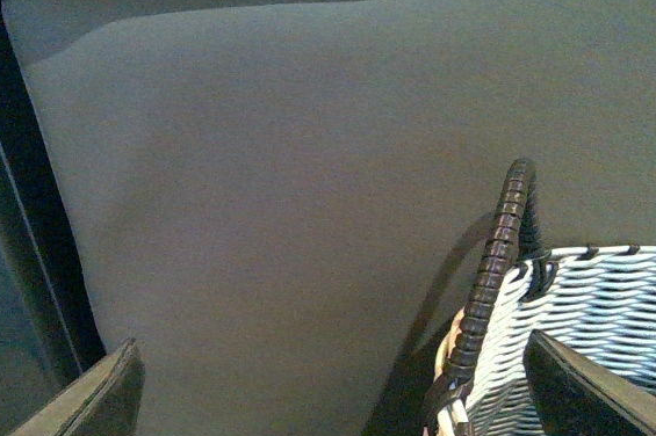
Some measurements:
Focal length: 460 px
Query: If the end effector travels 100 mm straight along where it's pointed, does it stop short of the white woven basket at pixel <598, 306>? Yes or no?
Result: Yes.
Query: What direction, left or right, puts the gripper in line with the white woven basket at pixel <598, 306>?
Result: right
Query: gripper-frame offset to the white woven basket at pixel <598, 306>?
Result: Right: 214 mm, down: 133 mm and forward: 184 mm.
